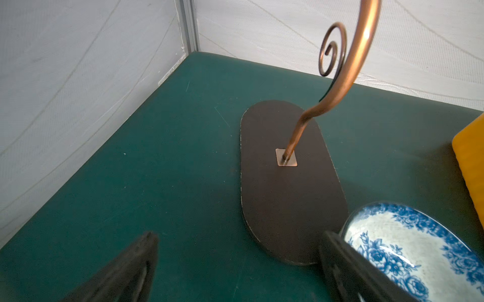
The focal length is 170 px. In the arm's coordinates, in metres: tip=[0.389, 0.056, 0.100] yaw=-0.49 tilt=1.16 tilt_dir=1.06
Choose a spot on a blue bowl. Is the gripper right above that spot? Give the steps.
Blue bowl: at (409, 246)
Where the gripper would land: (235, 264)
Offset right in the picture: about 0.157 m
Offset up in the picture: about 0.010 m
Picture right, in the arm's axes = (cos(yaw), sin(yaw)) = (cos(-0.49), sin(-0.49)) = (0.882, -0.471)
Picture up, in the arm's axes = (-sin(yaw), cos(yaw)) = (0.471, 0.882)
Move = offset right * picture right + offset up * picture up = 0.157 * (0.882, -0.471) + 0.010 * (0.471, 0.882) = (0.143, -0.065) m
New position = tip + move = (0.389, 0.056) + (0.143, -0.065) = (0.532, -0.009) m
Length of the move = sqrt(0.143^2 + (-0.065)^2) = 0.157 m
Lined up (within 0.02 m)? 0.157 >= 0.02, so no
